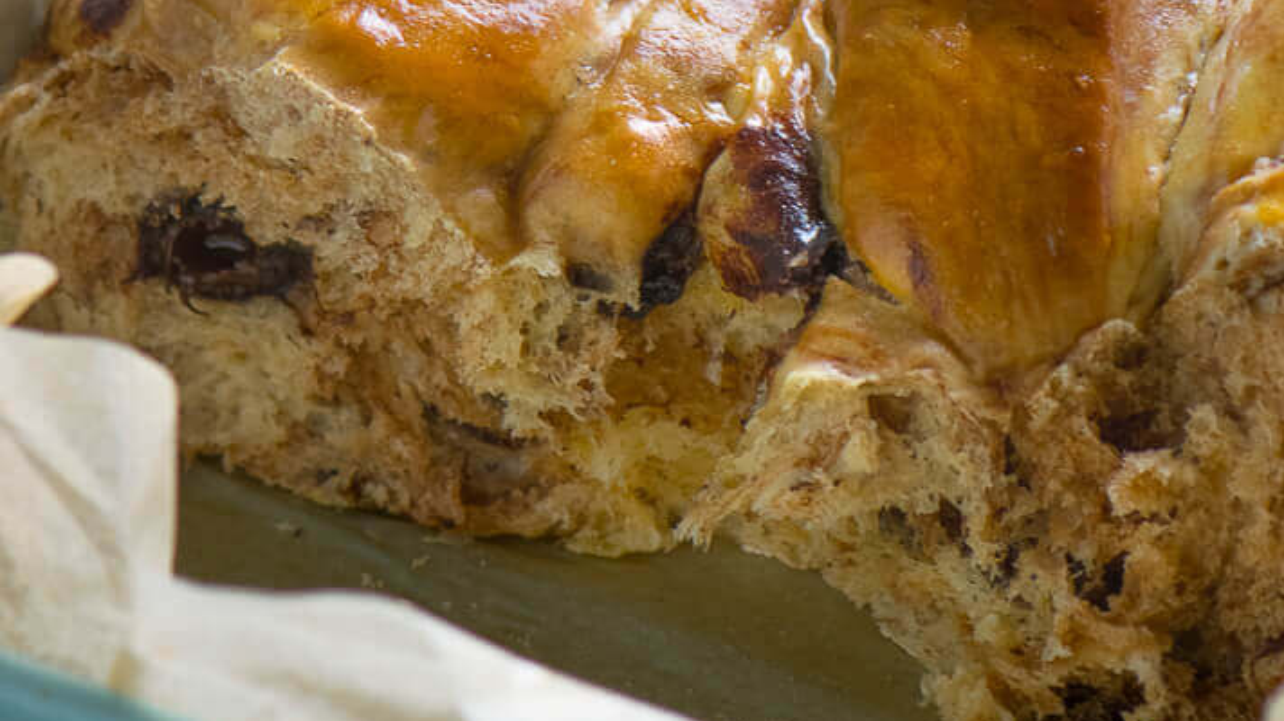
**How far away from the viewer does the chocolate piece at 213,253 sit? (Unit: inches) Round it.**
Its depth is about 18 inches.

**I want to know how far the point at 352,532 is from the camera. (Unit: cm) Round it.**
Around 47 centimetres.

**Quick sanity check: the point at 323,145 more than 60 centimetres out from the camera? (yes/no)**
No.

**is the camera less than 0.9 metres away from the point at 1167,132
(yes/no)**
Yes.

